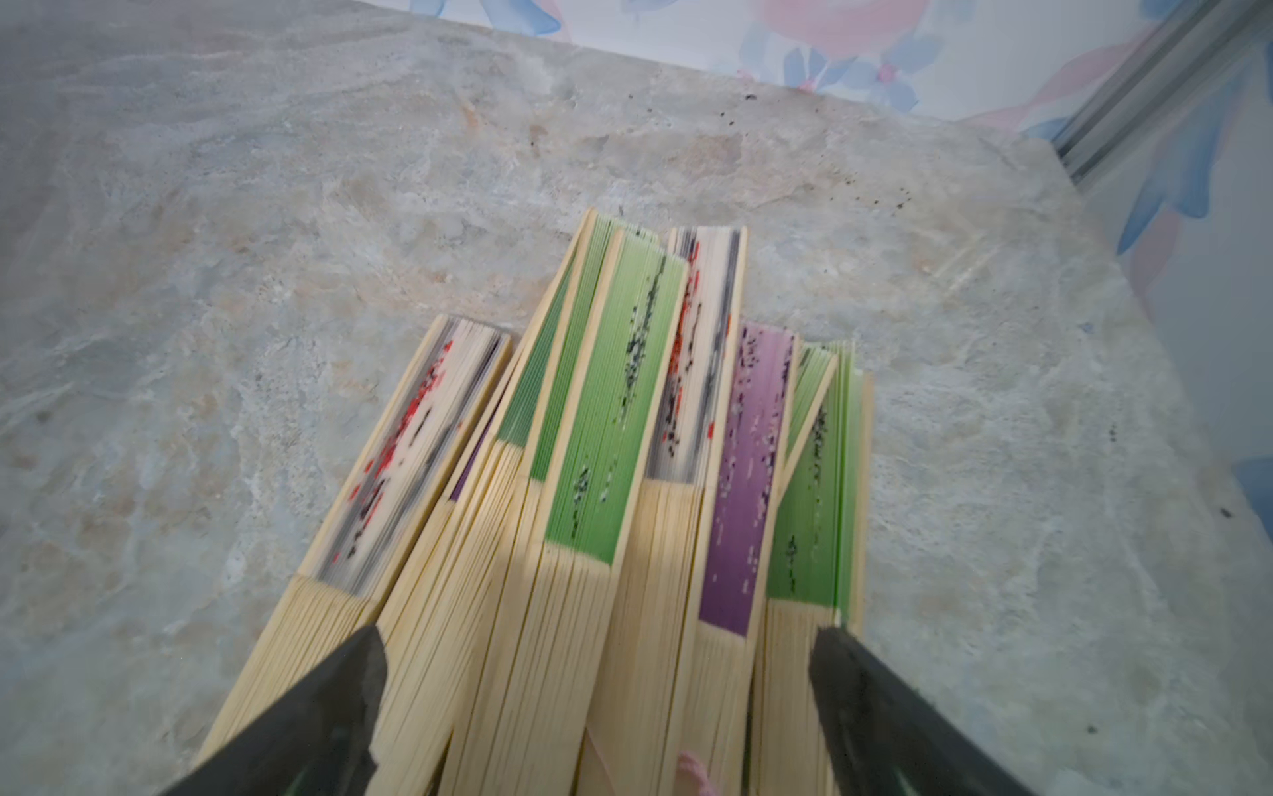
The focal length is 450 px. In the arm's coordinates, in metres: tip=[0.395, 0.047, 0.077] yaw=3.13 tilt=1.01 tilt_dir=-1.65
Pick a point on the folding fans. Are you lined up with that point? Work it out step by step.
Folding fans: pixel (605, 442)
Going straight down, the gripper lands at: (605, 659)
Offset right in the image: about -0.002 m
Offset up in the image: about 0.056 m
Image right, in the arm's axes = (cos(yaw), sin(yaw)) = (cos(3.13), sin(3.13)) = (-1.000, 0.012)
Image up, in the arm's axes = (-sin(yaw), cos(yaw)) = (-0.012, -1.000)
Move = offset right * image right + offset up * image up = -0.002 * (-1.000, 0.012) + 0.056 * (-0.012, -1.000) = (0.001, -0.056) m
Goal = tip + move = (0.395, 0.047) + (0.001, -0.056) = (0.396, -0.009) m
Length of the move = sqrt(0.001^2 + (-0.056)^2) = 0.056 m
Lined up (within 0.02 m)? 0.056 >= 0.02, so no
